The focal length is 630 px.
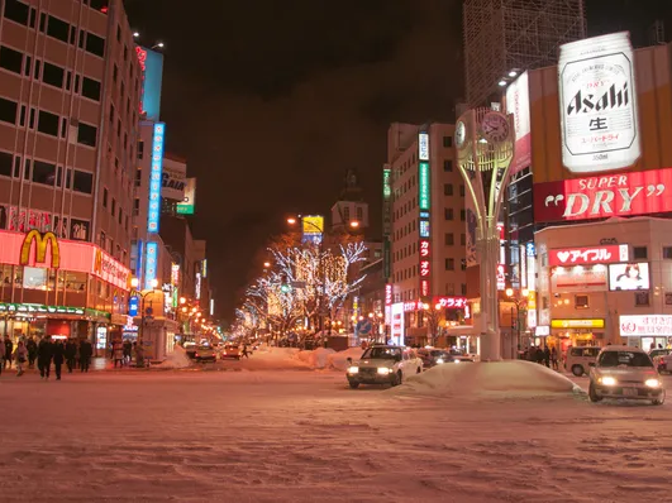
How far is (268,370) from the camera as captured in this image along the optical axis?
125ft

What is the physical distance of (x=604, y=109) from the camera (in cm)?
6567

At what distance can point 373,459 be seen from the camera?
875cm

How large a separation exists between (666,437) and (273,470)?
23.5 ft

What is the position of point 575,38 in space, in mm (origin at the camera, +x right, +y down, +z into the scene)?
(29531, -26317, 77477)

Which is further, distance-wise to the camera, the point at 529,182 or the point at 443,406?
the point at 529,182

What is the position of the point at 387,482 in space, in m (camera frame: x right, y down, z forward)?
(0.61, 2.71, 7.37)

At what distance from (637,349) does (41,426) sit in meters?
15.9

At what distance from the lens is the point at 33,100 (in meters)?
41.6

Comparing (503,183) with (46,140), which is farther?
(46,140)

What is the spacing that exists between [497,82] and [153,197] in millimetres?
44412

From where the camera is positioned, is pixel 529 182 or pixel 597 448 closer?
pixel 597 448

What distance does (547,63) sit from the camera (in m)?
78.8

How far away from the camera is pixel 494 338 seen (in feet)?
73.2

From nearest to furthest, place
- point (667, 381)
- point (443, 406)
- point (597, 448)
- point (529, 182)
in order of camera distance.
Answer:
point (597, 448), point (443, 406), point (667, 381), point (529, 182)

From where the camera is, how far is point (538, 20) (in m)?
78.8

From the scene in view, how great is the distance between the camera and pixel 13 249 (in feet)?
129

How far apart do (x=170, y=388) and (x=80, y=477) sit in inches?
601

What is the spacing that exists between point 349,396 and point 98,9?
129 ft

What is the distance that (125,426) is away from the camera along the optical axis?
11966 mm

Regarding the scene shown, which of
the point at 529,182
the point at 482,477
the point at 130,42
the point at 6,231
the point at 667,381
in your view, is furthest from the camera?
the point at 529,182

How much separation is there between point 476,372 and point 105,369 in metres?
24.8

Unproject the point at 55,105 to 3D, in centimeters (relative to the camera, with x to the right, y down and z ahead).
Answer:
(-1910, -993, 4285)
